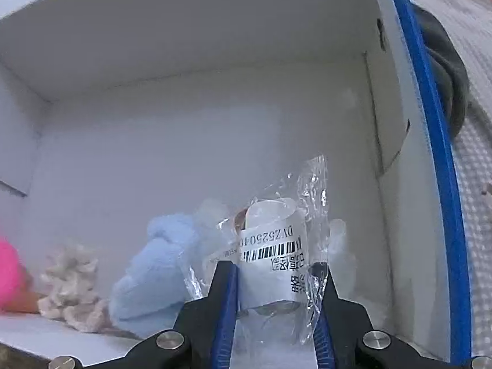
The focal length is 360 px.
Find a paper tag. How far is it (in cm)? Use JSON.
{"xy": [271, 251], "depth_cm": 12.4}
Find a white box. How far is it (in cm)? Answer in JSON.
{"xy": [114, 99], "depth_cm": 31.0}
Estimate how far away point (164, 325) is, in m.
0.156
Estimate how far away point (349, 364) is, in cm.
7.3
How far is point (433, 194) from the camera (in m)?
0.126
